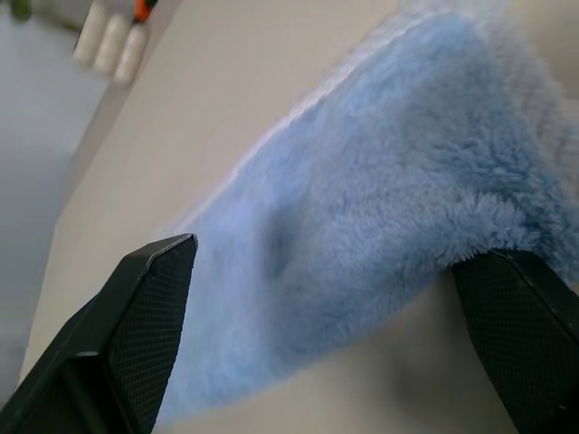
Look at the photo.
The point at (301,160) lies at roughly 0.13 metres from the camera.
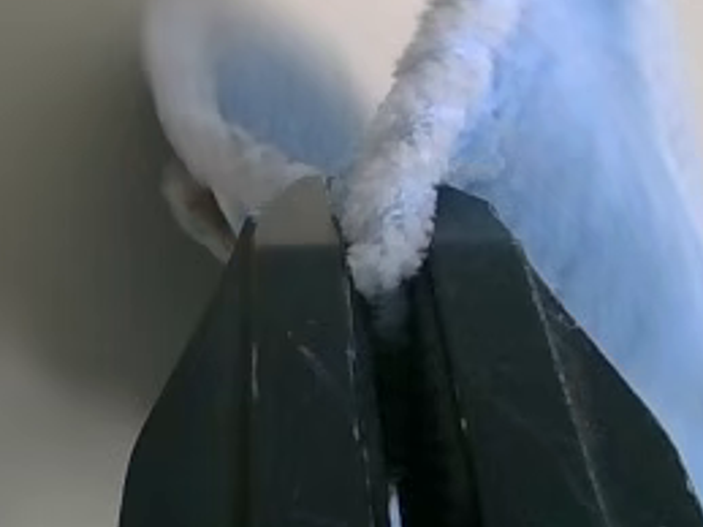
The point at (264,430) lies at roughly 0.07 metres from the camera.
